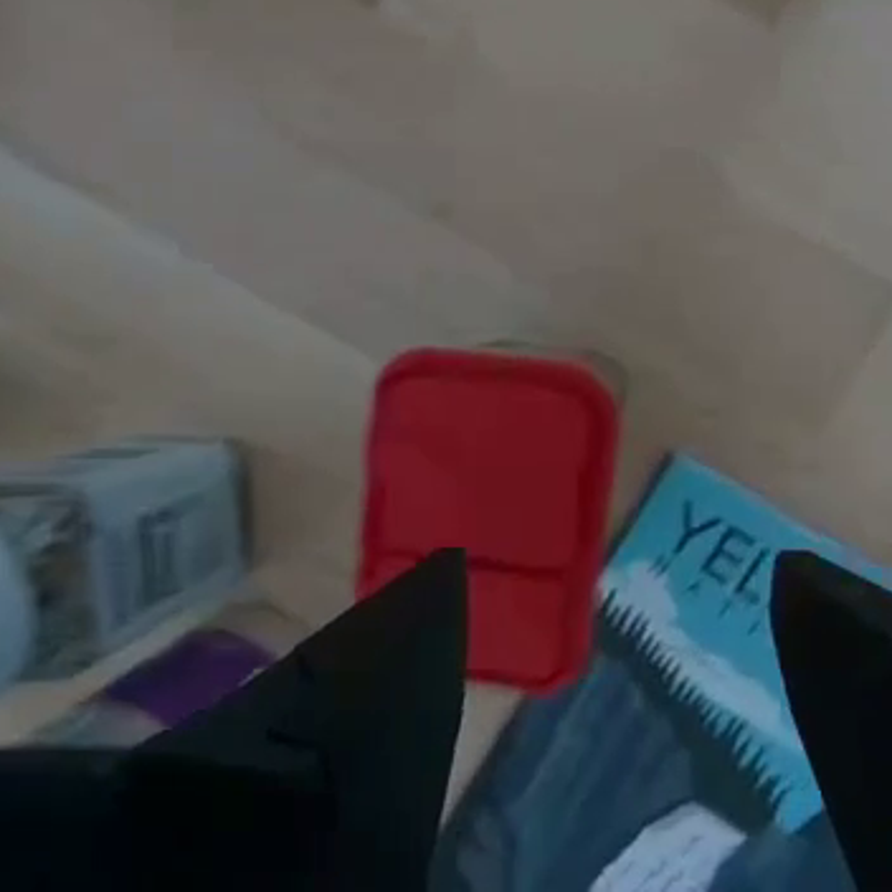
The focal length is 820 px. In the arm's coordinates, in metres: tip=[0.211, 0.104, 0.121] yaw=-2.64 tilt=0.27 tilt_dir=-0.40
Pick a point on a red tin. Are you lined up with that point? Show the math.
Red tin: pixel (490, 508)
Where the gripper would land: (659, 440)
Offset right in the picture ≈ -0.030 m
Offset up in the picture ≈ -0.003 m
Picture right, in the arm's axes = (cos(yaw), sin(yaw)) = (cos(-2.64), sin(-2.64)) = (-0.877, -0.481)
Picture up, in the arm's axes = (-sin(yaw), cos(yaw)) = (0.481, -0.877)
Move = offset right · picture right + offset up · picture up = -0.030 · (-0.877, -0.481) + (-0.003) · (0.481, -0.877) = (0.025, 0.017) m
New position = tip + move = (0.211, 0.104) + (0.025, 0.017) = (0.236, 0.121) m
Length of the move = √(0.025² + 0.017²) = 0.030 m
Lined up (within 0.02 m)? 0.030 ≥ 0.02, so no
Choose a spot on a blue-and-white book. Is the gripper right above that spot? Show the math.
Blue-and-white book: pixel (741, 639)
Where the gripper would land: (659, 440)
Offset right in the picture ≈ 0.024 m
Offset up in the picture ≈ -0.056 m
Picture right, in the arm's axes = (cos(yaw), sin(yaw)) = (cos(-2.64), sin(-2.64)) = (-0.877, -0.481)
Picture up, in the arm's axes = (-sin(yaw), cos(yaw)) = (0.481, -0.877)
Move = offset right · picture right + offset up · picture up = 0.024 · (-0.877, -0.481) + (-0.056) · (0.481, -0.877) = (-0.048, 0.038) m
New position = tip + move = (0.211, 0.104) + (-0.048, 0.038) = (0.163, 0.142) m
Length of the move = √((-0.048)² + 0.038²) = 0.061 m
Lined up (within 0.02 m)? 0.061 ≥ 0.02, so no
